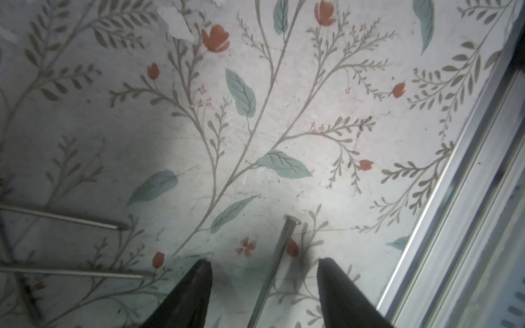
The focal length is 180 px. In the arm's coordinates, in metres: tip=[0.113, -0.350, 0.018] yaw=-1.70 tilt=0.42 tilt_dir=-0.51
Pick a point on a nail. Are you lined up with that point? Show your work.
Nail: at (272, 270)
Going straight down, the gripper lands at: (260, 259)
Error right in the image ≈ 0.007 m
Error up in the image ≈ -0.006 m
Image right, in the arm's axes = (cos(yaw), sin(yaw)) = (cos(-1.70), sin(-1.70)) = (-0.129, -0.992)
Image up, in the arm's axes = (-sin(yaw), cos(yaw)) = (0.992, -0.129)
Move = error right * image right + error up * image up = 0.007 * (-0.129, -0.992) + (-0.006) * (0.992, -0.129) = (-0.007, -0.006) m
New position = tip + move = (0.113, -0.350) + (-0.007, -0.006) = (0.106, -0.356) m
Distance to move = sqrt((-0.007)^2 + (-0.006)^2) = 0.009 m
Lined up (within 0.02 m)? 0.009 < 0.02, so yes
